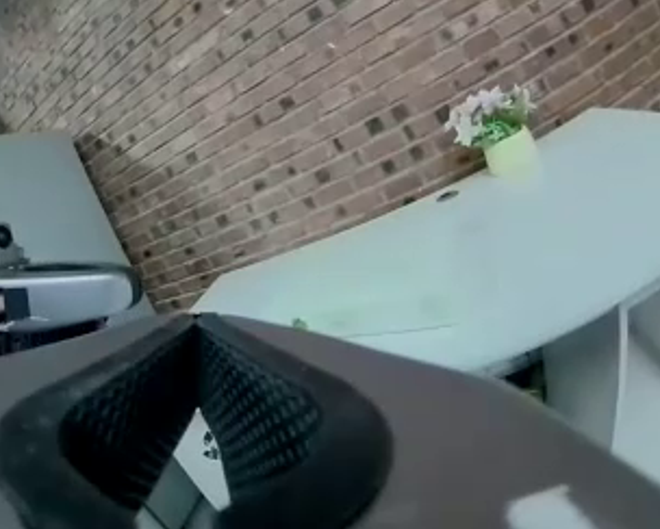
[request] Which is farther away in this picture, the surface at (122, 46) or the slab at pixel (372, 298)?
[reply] The surface at (122, 46)
